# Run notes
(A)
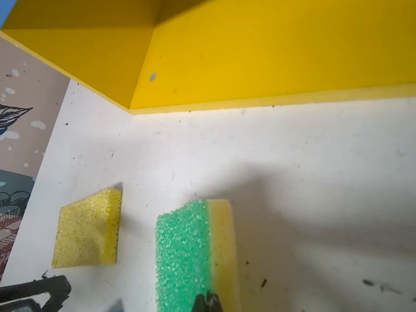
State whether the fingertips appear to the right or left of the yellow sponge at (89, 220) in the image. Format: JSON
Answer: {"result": "right"}
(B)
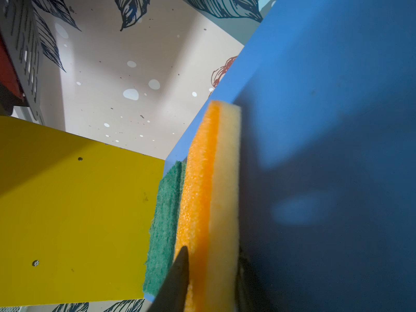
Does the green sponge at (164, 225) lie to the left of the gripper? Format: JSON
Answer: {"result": true}
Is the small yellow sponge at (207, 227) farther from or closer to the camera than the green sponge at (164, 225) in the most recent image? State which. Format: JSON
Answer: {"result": "closer"}
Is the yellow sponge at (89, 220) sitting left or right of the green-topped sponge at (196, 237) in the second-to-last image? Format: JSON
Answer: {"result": "left"}
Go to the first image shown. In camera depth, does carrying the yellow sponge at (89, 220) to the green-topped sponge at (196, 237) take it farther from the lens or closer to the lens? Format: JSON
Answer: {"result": "closer"}
